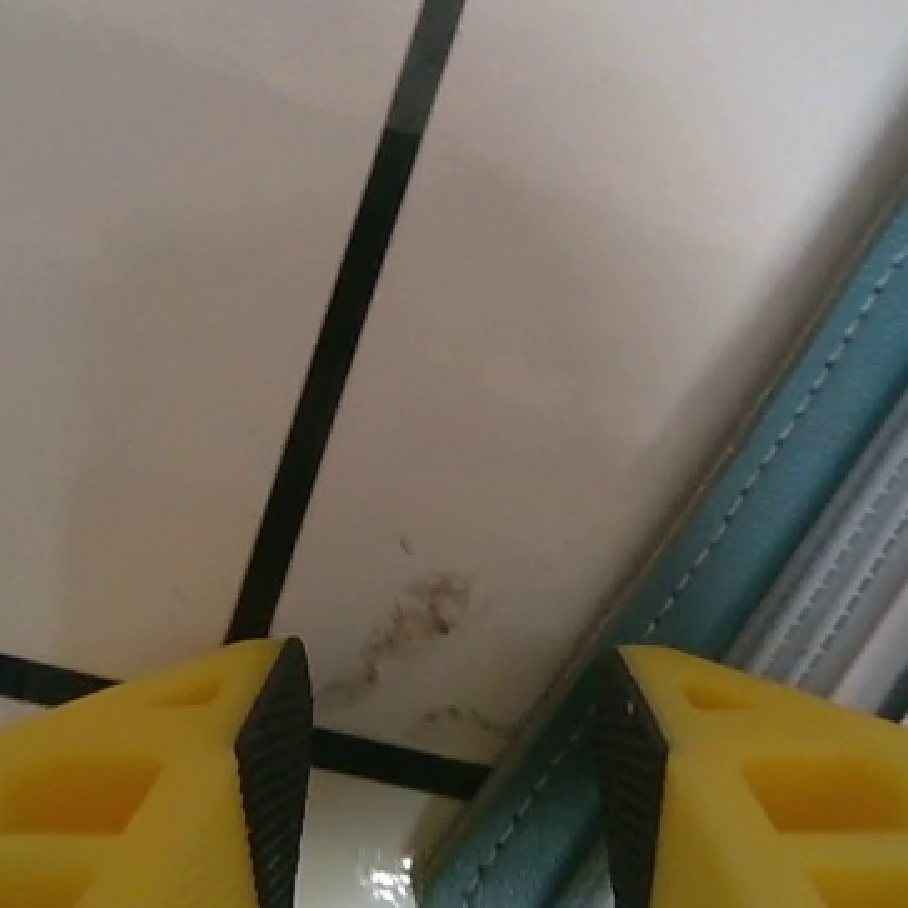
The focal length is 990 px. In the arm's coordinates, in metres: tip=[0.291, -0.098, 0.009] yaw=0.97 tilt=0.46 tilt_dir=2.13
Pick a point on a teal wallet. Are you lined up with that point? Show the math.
Teal wallet: at (521, 844)
Going straight down, the gripper lands at: (448, 677)
Error right in the picture ≈ 0.007 m
Error up in the picture ≈ -0.016 m
Picture right, in the arm's axes = (cos(yaw), sin(yaw)) = (cos(0.97), sin(0.97)) = (0.565, 0.825)
Picture up, in the arm's axes = (-sin(yaw), cos(yaw)) = (-0.825, 0.565)
Move = error right × picture right + error up × picture up = 0.007 × (0.565, 0.825) + (-0.016) × (-0.825, 0.565) = (0.017, -0.003) m
Target = tip + move = (0.291, -0.098) + (0.017, -0.003) = (0.308, -0.101) m
Length of the move = √(0.017² + (-0.003)²) = 0.017 m
Lined up (within 0.02 m)? 0.017 < 0.02, so yes
